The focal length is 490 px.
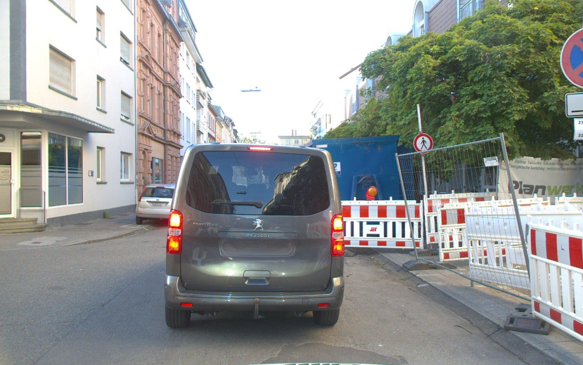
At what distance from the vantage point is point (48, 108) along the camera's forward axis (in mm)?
15763

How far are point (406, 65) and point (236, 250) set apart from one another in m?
7.77

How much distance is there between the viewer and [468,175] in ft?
88.4

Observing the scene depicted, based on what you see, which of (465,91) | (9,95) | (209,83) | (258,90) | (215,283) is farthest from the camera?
(209,83)

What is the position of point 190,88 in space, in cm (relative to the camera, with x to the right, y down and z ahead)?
(-939, -827, 4578)

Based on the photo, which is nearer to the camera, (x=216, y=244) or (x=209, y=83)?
(x=216, y=244)

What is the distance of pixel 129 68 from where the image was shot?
25150 mm

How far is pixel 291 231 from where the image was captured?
190 inches

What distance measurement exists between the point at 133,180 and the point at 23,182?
10233 mm

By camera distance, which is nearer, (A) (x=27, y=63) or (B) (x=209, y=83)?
(A) (x=27, y=63)

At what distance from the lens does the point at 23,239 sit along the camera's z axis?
1364cm

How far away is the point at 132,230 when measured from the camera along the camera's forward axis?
1610cm

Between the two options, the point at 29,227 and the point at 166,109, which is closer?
the point at 29,227

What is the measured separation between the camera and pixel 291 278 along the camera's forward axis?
188 inches

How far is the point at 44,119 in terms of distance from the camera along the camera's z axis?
15434 millimetres

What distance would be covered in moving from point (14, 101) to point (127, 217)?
344 inches

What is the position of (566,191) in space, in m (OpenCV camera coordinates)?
(6.15, 0.20, 10.99)

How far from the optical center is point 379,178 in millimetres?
12354

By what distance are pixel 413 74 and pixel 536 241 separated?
21.1 ft

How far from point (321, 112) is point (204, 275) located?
236ft

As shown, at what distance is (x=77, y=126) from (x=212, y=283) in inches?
578

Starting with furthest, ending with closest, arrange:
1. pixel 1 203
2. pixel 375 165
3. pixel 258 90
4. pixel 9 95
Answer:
pixel 258 90 > pixel 1 203 > pixel 9 95 > pixel 375 165

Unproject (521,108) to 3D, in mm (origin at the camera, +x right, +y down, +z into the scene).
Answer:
(4347, -1325, 9311)
